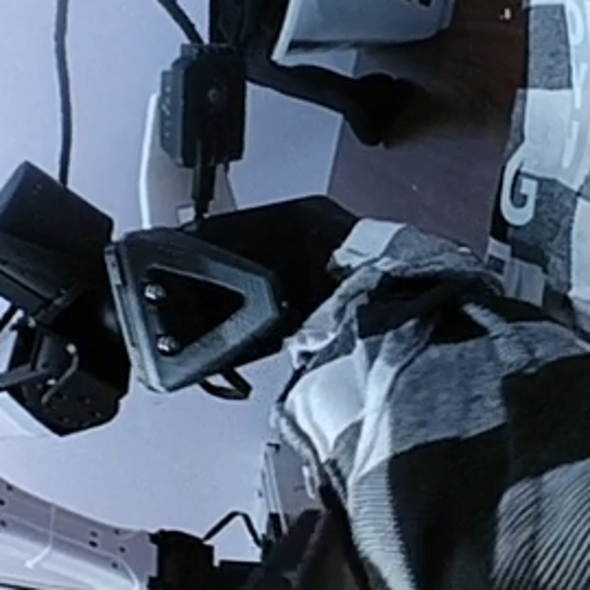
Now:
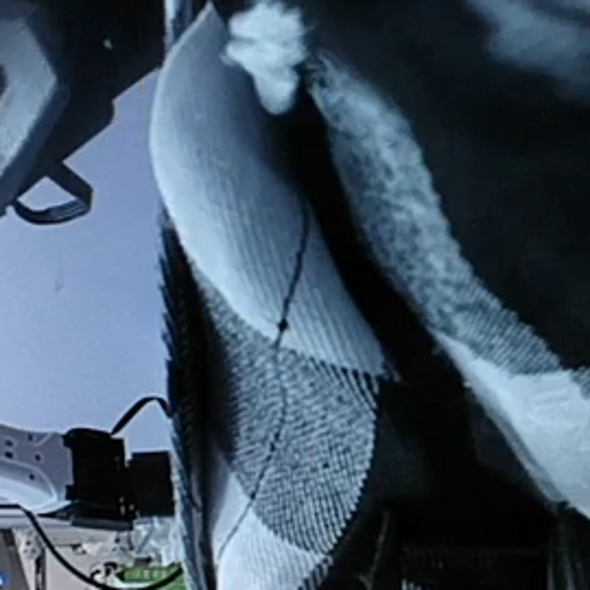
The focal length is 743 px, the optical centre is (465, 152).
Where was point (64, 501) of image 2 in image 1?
out of view
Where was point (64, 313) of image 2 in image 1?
[160, 426]
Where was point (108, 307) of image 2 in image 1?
[203, 426]
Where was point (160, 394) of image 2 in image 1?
[236, 512]
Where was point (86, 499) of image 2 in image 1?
out of view
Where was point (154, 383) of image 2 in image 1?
[232, 501]
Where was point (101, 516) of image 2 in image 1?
out of view
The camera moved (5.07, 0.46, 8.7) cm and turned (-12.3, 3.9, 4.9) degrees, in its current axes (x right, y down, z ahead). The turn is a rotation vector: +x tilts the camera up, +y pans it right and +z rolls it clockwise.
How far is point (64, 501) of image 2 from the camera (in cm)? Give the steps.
Same point in image 1: out of view, so can't triangulate
Depth by eye ≈ 51.2 cm
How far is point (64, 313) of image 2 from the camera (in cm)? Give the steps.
Same point in image 1: (160, 426)
Lens distortion: too large to triangulate
Depth by eye ≈ 72.5 cm
